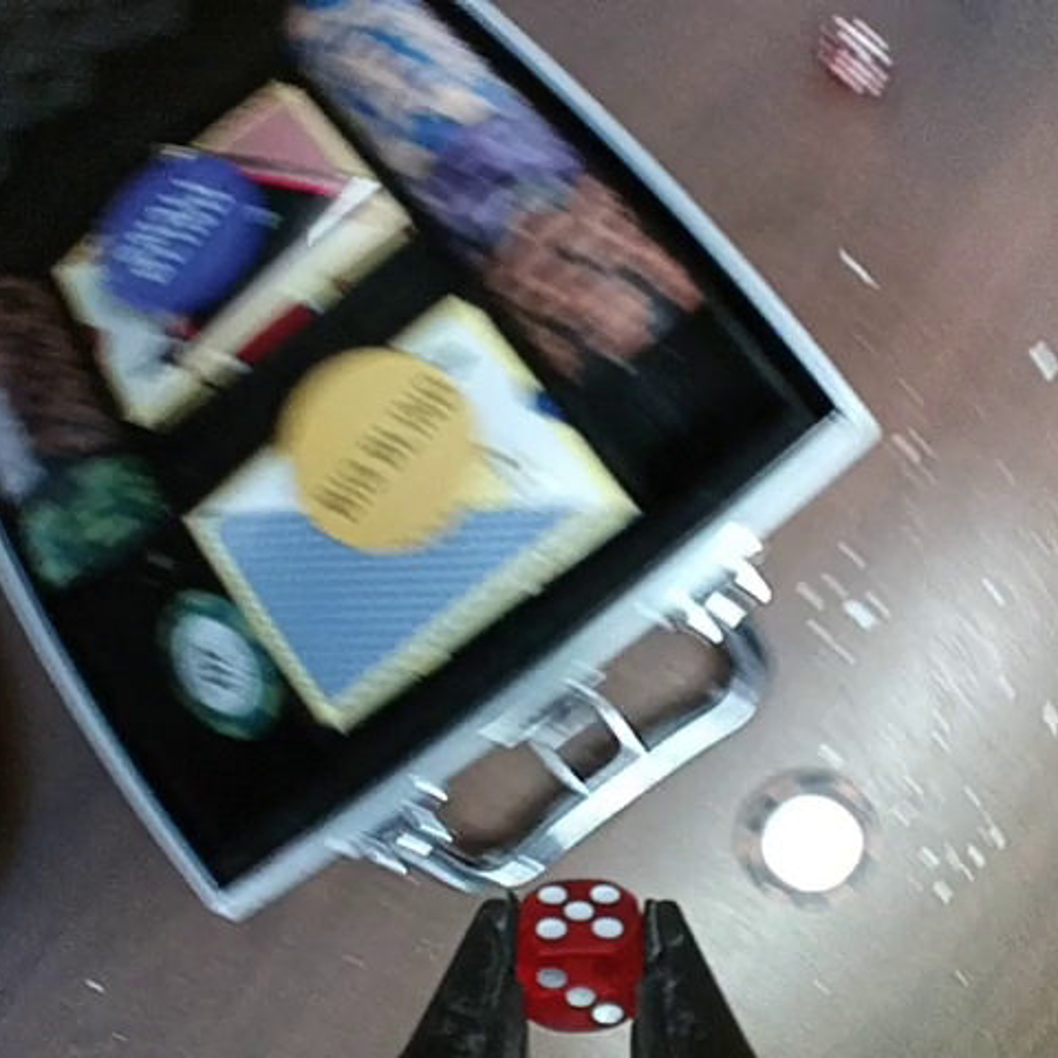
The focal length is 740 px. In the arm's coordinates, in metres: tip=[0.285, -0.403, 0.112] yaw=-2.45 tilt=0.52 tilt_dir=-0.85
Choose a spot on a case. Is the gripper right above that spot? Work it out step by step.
Case: at (737, 419)
Where the gripper would land: (580, 935)
Error right in the picture ~ 0.035 m
Error up in the picture ~ 0.091 m
Picture right, in the arm's axes = (cos(yaw), sin(yaw)) = (cos(-2.45), sin(-2.45)) = (-0.770, -0.638)
Picture up, in the arm's axes = (-sin(yaw), cos(yaw)) = (0.638, -0.770)
Move = error right * picture right + error up * picture up = 0.035 * (-0.770, -0.638) + 0.091 * (0.638, -0.770) = (0.031, -0.092) m
Target = tip + move = (0.285, -0.403) + (0.031, -0.092) = (0.316, -0.495) m
Distance to move = sqrt(0.031**2 + (-0.092)**2) = 0.097 m
Lined up (within 0.02 m)? 0.097 >= 0.02, so no
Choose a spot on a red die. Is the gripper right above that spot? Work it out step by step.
Red die: at (580, 926)
Where the gripper would land: (580, 935)
Error right in the picture ~ 0.000 m
Error up in the picture ~ 0.005 m
Picture right, in the arm's axes = (cos(yaw), sin(yaw)) = (cos(-2.45), sin(-2.45)) = (-0.770, -0.638)
Picture up, in the arm's axes = (-sin(yaw), cos(yaw)) = (0.638, -0.770)
Move = error right * picture right + error up * picture up = 0.000 * (-0.770, -0.638) + 0.005 * (0.638, -0.770) = (0.003, -0.004) m
Target = tip + move = (0.285, -0.403) + (0.003, -0.004) = (0.288, -0.407) m
Distance to move = sqrt(0.003**2 + (-0.004)**2) = 0.005 m
Lined up (within 0.02 m)? 0.005 < 0.02, so yes
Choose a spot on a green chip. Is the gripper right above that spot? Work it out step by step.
Green chip: at (223, 671)
Where the gripper would land: (580, 935)
Error right in the picture ~ -0.094 m
Error up in the picture ~ 0.029 m
Picture right, in the arm's axes = (cos(yaw), sin(yaw)) = (cos(-2.45), sin(-2.45)) = (-0.770, -0.638)
Picture up, in the arm's axes = (-sin(yaw), cos(yaw)) = (0.638, -0.770)
Move = error right * picture right + error up * picture up = -0.094 * (-0.770, -0.638) + 0.029 * (0.638, -0.770) = (0.091, 0.038) m
Target = tip + move = (0.285, -0.403) + (0.091, 0.038) = (0.376, -0.365) m
Distance to move = sqrt(0.091**2 + 0.038**2) = 0.099 m
Lined up (within 0.02 m)? 0.099 >= 0.02, so no
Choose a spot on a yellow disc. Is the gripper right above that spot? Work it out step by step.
Yellow disc: at (373, 428)
Where the gripper would land: (580, 935)
Error right in the picture ~ -0.049 m
Error up in the picture ~ 0.088 m
Picture right, in the arm's axes = (cos(yaw), sin(yaw)) = (cos(-2.45), sin(-2.45)) = (-0.770, -0.638)
Picture up, in the arm's axes = (-sin(yaw), cos(yaw)) = (0.638, -0.770)
Move = error right * picture right + error up * picture up = -0.049 * (-0.770, -0.638) + 0.088 * (0.638, -0.770) = (0.094, -0.036) m
Target = tip + move = (0.285, -0.403) + (0.094, -0.036) = (0.379, -0.439) m
Distance to move = sqrt(0.094**2 + (-0.036)**2) = 0.101 m
Lined up (within 0.02 m)? 0.101 >= 0.02, so no
